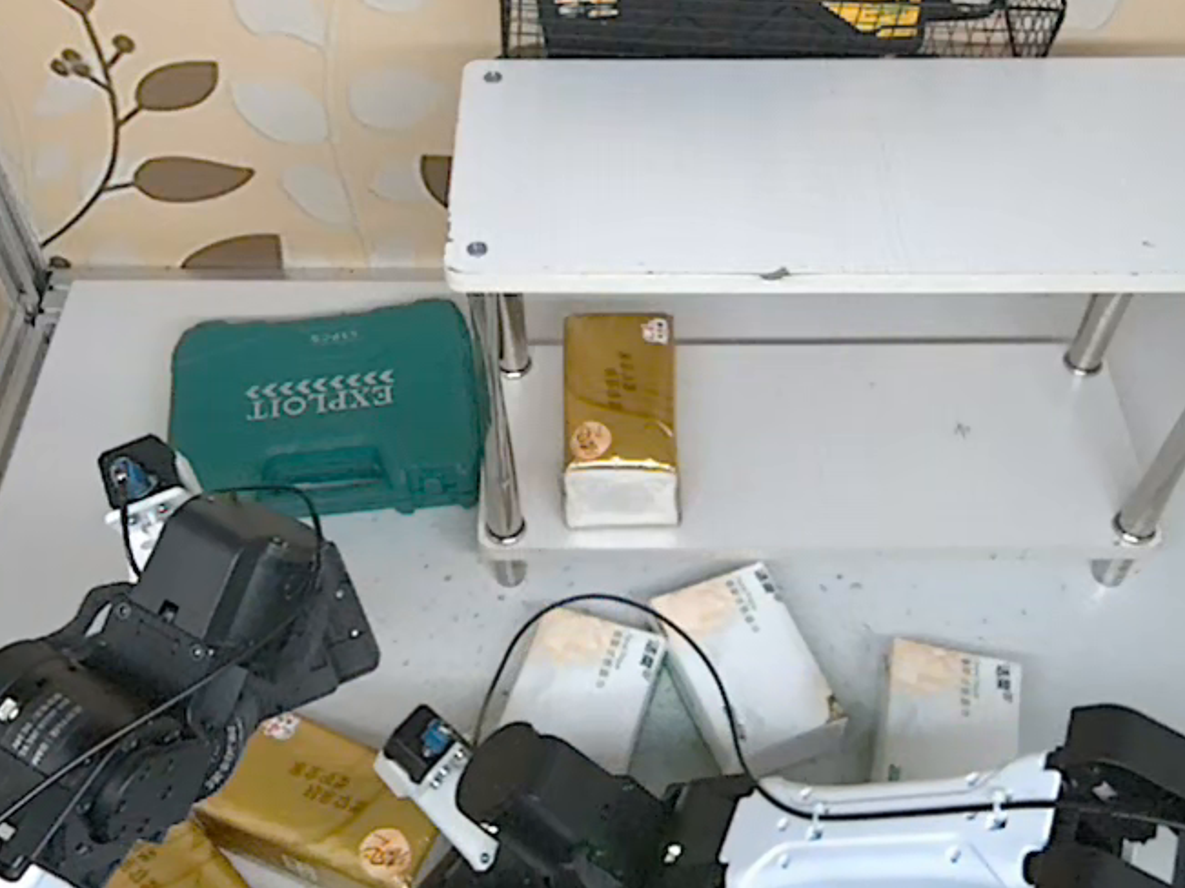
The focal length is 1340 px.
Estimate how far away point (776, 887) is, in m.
0.601
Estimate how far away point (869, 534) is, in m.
0.982
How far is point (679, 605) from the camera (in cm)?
95.6
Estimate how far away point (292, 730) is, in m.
0.878
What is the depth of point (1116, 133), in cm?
82.8
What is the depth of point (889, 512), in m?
0.992
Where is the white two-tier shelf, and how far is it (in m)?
(911, 310), 1.233 m
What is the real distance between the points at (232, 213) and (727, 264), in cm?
60.5
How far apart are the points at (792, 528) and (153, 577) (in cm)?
55.8
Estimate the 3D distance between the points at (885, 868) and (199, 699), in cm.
28.9
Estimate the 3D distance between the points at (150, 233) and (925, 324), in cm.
71.4
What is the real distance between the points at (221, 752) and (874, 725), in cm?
53.4
